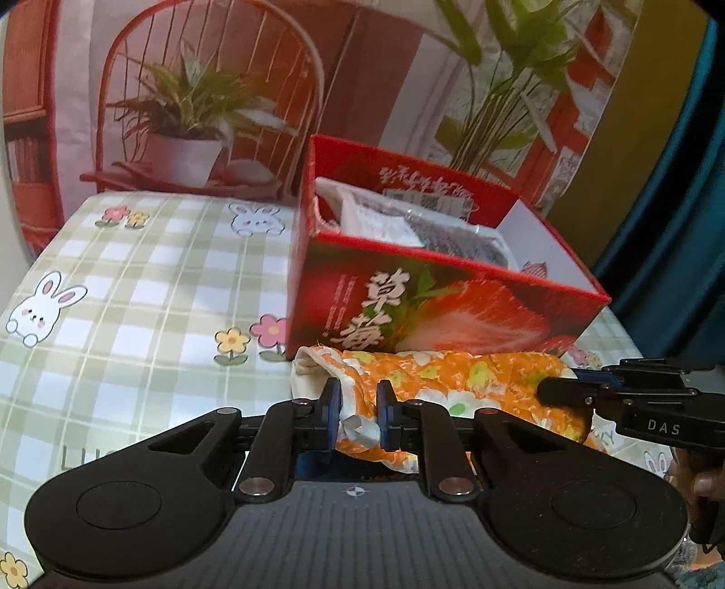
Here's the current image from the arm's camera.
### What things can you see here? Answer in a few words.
A box, a patterned cloth, a tablecloth, grippers, potted plants, a chair and a curtain

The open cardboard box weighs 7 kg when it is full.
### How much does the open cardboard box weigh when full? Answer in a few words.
7 kg

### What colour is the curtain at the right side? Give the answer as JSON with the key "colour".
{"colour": "teal"}

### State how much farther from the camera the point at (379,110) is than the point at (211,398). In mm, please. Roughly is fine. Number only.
232

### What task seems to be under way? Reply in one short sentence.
Two grippers seem to be handling a flowery piece of fabric on a table.

